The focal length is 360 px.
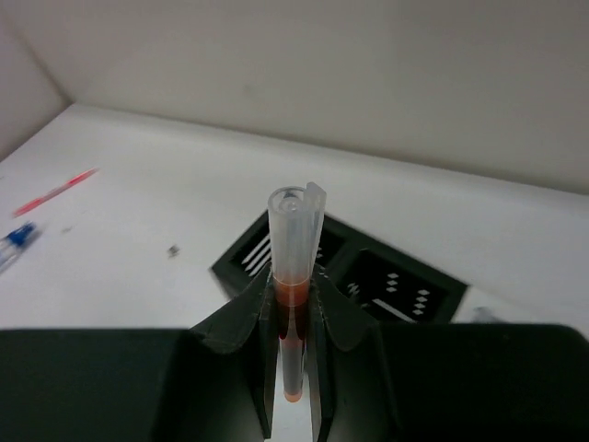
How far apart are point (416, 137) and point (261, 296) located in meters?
0.47

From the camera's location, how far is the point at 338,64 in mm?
474

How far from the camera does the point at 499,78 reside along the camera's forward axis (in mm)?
403

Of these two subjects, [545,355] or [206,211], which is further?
[206,211]

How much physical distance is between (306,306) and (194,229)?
430 millimetres

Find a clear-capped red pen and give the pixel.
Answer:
(294, 245)

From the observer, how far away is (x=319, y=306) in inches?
3.73

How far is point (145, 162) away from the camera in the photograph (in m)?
0.64

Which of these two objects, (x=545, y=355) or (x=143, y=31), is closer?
(x=545, y=355)

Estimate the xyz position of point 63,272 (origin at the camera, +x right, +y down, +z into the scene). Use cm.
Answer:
(-32.2, 7.5, 50.9)

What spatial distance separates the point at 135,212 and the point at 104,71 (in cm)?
31.9

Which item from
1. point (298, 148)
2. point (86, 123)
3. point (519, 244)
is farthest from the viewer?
point (86, 123)

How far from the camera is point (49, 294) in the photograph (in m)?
0.49

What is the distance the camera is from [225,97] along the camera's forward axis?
0.61 meters

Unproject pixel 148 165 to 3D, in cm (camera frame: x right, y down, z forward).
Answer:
(-25.0, -9.5, 63.4)

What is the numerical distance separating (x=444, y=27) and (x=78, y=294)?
55.2 cm

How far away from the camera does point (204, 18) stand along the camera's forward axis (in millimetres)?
506

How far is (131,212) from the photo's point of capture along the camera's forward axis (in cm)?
56.5
